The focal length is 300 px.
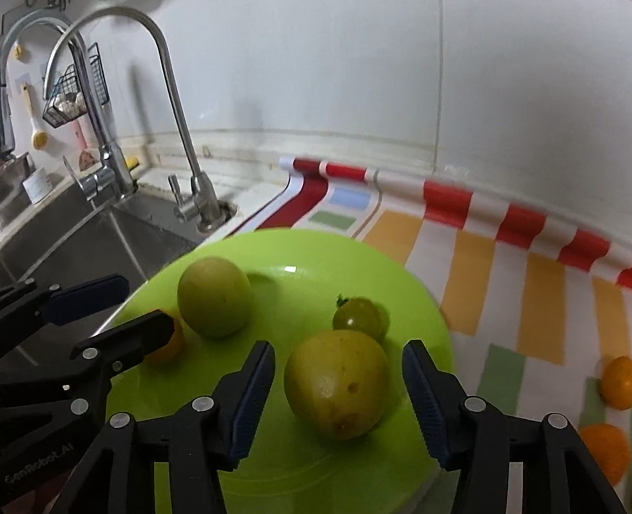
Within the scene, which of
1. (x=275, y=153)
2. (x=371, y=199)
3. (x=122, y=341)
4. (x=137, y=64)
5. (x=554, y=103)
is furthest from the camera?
(x=137, y=64)

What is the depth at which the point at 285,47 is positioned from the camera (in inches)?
9.46

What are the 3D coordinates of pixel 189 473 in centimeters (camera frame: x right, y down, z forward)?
(-2.9, 4.6, 4.8)

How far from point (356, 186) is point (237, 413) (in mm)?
243

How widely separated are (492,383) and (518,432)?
0.302 ft

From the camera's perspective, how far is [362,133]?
0.264 m

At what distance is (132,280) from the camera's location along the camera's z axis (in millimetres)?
275

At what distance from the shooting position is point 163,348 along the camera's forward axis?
150 millimetres

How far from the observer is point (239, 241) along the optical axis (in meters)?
0.230

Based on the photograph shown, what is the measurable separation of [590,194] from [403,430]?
0.235 meters

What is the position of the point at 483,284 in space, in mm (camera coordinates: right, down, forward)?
(121, 19, 191)

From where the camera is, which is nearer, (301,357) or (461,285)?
(301,357)

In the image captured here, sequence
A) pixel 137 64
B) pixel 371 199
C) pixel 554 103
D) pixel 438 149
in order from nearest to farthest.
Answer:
1. pixel 554 103
2. pixel 438 149
3. pixel 371 199
4. pixel 137 64

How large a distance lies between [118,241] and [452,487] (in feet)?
1.435

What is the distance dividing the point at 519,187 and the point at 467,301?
11.5 cm

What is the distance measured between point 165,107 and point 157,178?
120mm

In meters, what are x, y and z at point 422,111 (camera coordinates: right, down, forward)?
(0.087, -0.123, 0.218)

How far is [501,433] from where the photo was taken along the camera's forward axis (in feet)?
0.179

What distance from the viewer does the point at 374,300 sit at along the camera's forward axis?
17.8cm

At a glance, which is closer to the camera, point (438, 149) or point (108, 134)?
point (438, 149)

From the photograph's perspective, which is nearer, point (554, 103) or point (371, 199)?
point (554, 103)

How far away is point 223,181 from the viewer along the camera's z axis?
37.3 centimetres

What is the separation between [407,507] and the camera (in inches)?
3.76
